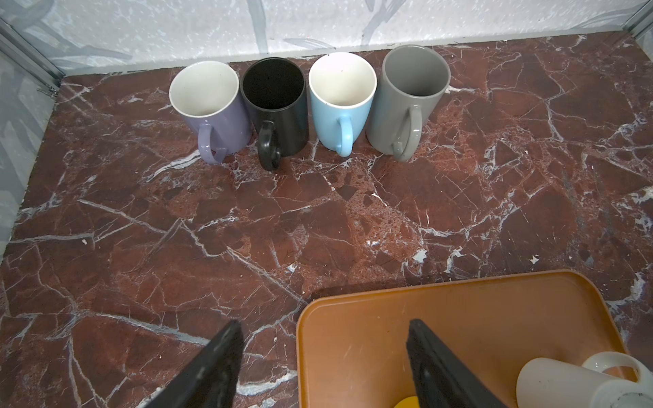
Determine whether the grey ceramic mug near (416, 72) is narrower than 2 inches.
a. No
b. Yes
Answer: a. No
